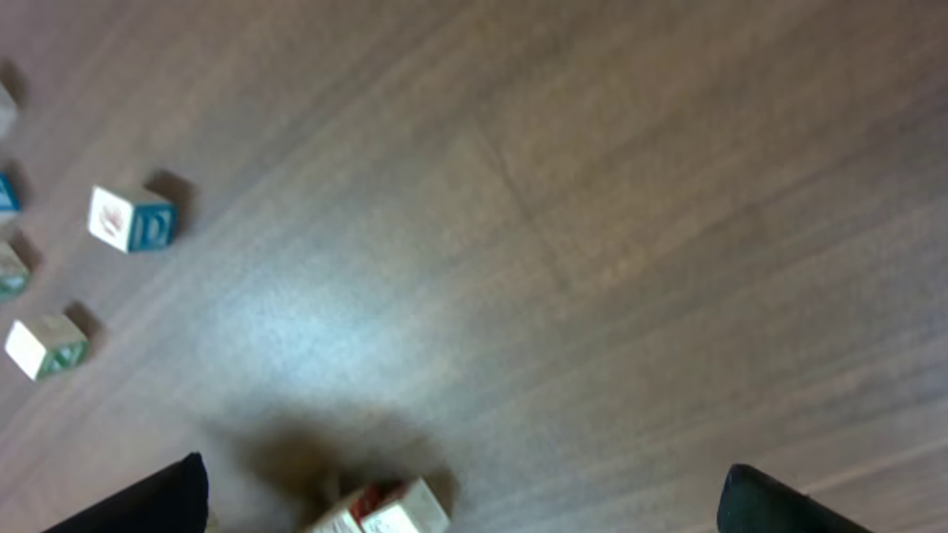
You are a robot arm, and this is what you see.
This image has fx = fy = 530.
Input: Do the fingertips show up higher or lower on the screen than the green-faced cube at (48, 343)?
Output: In the photo, the fingertips appear lower than the green-faced cube at (48, 343).
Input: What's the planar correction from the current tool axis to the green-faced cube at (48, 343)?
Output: Shift 27.8 cm left and 10.4 cm down.
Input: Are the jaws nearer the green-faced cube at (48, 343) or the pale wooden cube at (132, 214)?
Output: The answer is the pale wooden cube.
